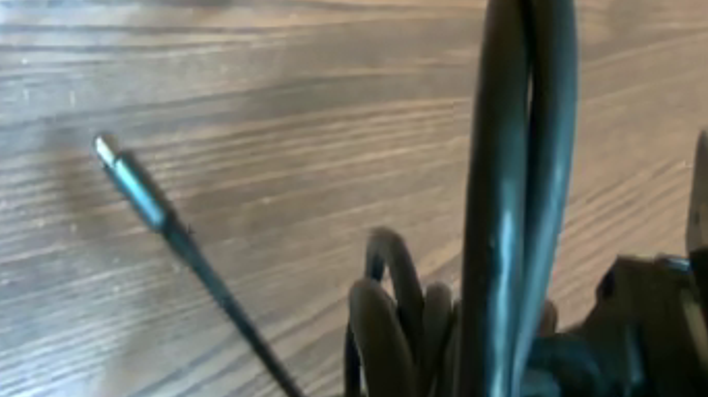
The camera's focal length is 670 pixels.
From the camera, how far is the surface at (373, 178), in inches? 12.0 inches
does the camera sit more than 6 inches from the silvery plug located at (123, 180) yes
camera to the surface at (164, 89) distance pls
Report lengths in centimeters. 24.5 centimeters
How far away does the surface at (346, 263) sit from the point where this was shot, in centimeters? 30.3 centimeters
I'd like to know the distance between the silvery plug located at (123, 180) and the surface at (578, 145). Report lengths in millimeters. 258 millimeters
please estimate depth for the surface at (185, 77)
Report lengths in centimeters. 24.8 centimeters
